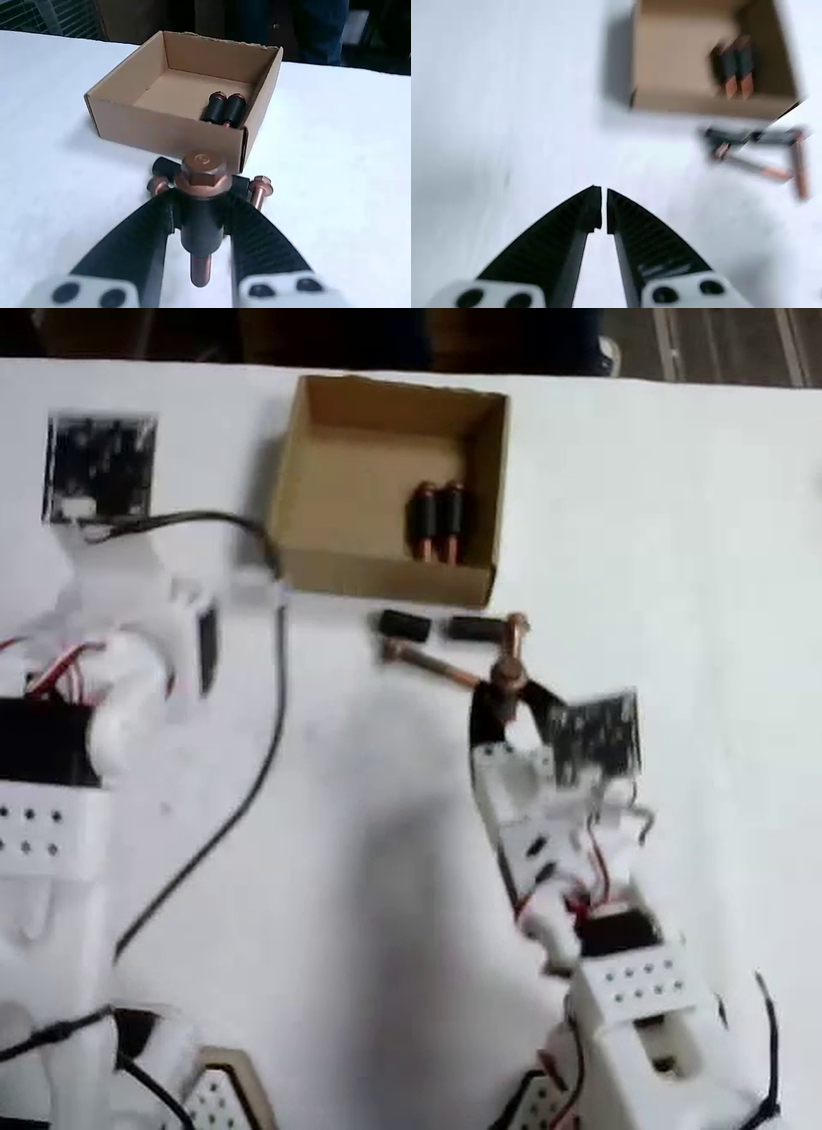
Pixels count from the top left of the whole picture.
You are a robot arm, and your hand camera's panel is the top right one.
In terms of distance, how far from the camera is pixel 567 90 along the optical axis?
1.084 feet

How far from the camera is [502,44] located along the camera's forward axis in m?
0.36

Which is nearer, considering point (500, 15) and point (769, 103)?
point (769, 103)

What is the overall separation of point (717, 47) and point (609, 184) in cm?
22.5

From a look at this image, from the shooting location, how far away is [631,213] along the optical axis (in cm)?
11.4

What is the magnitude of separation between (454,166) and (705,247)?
0.25 meters

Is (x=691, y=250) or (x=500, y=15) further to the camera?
(x=500, y=15)

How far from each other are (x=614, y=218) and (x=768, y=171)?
0.766 feet

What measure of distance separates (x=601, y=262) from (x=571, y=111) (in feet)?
0.52

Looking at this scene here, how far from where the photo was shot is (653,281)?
80mm

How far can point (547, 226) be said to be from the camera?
0.348 feet

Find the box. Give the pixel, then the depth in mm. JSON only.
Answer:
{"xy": [680, 58], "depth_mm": 360}

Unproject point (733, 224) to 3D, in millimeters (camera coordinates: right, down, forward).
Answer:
(109, 66, 271)

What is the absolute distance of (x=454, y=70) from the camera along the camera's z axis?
33.7cm

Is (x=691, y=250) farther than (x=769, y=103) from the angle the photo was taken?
No

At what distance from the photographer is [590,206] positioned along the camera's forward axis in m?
0.12

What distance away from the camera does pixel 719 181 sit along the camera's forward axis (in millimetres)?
288

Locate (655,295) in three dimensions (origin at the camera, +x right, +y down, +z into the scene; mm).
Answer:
(10, 36, 74)
